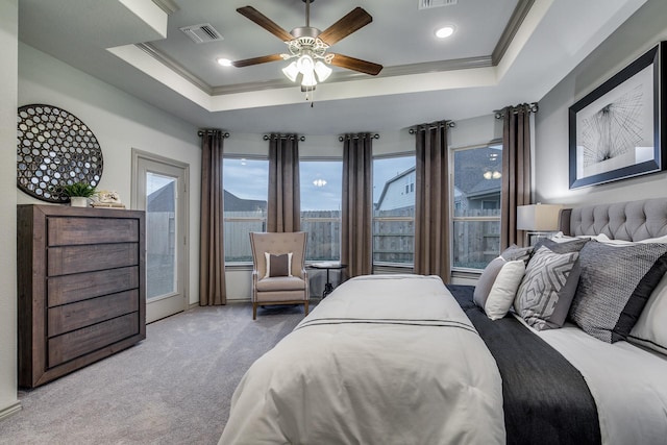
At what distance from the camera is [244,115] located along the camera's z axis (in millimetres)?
4109

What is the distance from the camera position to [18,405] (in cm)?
204

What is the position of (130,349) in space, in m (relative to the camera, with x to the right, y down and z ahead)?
(-1.96, 1.23, 3.02)

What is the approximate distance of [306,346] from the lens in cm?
131

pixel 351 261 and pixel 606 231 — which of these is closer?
pixel 606 231

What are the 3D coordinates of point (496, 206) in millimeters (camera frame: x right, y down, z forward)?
(2153, -206, 4129)

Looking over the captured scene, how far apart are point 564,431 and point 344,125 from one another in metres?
4.10

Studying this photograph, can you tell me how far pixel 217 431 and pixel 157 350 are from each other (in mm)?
1564

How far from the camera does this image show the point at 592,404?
1057mm

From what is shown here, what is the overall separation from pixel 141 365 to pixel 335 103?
3276 millimetres

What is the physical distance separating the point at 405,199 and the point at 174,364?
366cm

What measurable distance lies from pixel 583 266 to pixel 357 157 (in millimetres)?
3521

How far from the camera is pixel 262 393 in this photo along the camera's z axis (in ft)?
3.90

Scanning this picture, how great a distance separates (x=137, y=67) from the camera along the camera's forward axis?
117 inches

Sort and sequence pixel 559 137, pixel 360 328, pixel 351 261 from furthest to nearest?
pixel 351 261 > pixel 559 137 > pixel 360 328

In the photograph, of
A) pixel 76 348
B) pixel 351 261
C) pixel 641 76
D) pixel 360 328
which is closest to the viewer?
pixel 360 328

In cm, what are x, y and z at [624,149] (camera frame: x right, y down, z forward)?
(207, -52, 222)

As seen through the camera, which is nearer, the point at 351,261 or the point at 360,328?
the point at 360,328

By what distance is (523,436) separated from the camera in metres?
1.07

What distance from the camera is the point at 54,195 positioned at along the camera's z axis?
2734mm

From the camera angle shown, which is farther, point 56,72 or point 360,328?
point 56,72

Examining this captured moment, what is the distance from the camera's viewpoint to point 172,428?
184cm

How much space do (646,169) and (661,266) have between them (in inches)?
39.8
